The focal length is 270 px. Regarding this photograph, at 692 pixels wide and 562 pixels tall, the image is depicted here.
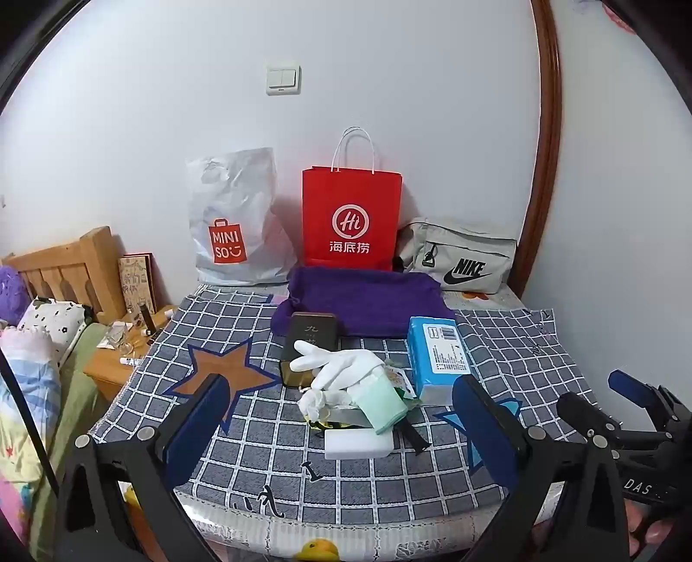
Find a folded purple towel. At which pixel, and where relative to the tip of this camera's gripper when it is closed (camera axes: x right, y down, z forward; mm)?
(368, 300), offset (61, -35, 478)

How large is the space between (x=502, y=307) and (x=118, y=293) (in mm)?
1260

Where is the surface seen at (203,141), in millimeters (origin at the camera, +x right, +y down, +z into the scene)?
(-387, -443, 570)

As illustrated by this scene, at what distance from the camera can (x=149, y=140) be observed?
537 millimetres

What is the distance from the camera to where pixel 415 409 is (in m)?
0.37

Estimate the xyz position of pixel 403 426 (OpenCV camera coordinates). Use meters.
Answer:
(0.087, 0.177, 0.339)

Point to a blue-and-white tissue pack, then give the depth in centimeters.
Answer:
[439, 354], 39.3 centimeters

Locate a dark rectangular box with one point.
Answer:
[312, 337]

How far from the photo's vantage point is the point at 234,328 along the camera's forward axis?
499mm

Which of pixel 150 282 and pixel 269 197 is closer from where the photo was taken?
pixel 269 197

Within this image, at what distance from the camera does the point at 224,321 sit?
0.51 meters

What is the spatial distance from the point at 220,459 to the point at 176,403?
0.12m

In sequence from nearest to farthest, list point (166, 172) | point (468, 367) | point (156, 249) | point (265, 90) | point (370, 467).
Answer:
point (370, 467)
point (468, 367)
point (265, 90)
point (166, 172)
point (156, 249)

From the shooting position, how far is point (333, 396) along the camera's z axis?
0.32 m

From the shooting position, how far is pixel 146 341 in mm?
655

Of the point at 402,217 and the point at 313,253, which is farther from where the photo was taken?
the point at 402,217

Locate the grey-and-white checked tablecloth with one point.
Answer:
(497, 346)

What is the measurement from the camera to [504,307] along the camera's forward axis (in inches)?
25.00

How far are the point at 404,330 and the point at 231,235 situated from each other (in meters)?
0.41

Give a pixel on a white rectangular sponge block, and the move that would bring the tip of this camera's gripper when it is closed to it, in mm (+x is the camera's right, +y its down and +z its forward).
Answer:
[358, 442], offset (20, 128, 144)

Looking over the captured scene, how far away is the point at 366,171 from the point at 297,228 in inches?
9.99

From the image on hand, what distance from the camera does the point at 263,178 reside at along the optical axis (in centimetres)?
48.9
